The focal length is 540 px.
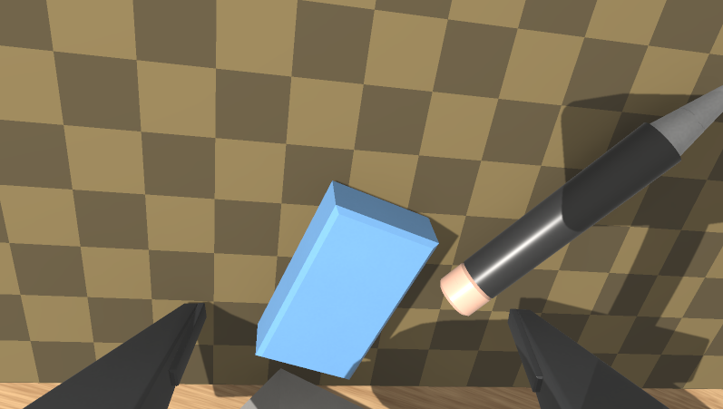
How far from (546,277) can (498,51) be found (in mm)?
75

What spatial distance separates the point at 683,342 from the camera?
190mm

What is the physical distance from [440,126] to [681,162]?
7.2 cm

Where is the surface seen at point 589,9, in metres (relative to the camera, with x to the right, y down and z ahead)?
(0.054, -0.046, 0.127)

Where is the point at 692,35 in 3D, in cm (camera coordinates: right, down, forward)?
(8.2, -4.2, 13.3)

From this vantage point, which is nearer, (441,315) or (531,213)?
(531,213)

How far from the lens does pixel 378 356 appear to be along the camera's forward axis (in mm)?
177

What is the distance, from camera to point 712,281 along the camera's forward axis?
177 millimetres

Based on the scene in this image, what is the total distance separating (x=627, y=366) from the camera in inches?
7.61

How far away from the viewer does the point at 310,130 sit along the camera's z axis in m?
0.134

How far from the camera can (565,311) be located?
0.577 ft

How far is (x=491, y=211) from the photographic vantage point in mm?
153

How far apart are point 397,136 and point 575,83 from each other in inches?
1.84

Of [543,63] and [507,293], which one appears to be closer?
[543,63]

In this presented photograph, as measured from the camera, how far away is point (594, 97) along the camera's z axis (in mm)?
138

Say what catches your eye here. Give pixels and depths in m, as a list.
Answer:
- marker [584,200]: 0.140 m
- block [344,282]: 0.140 m

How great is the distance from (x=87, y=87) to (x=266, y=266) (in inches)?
2.53

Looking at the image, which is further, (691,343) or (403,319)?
(691,343)
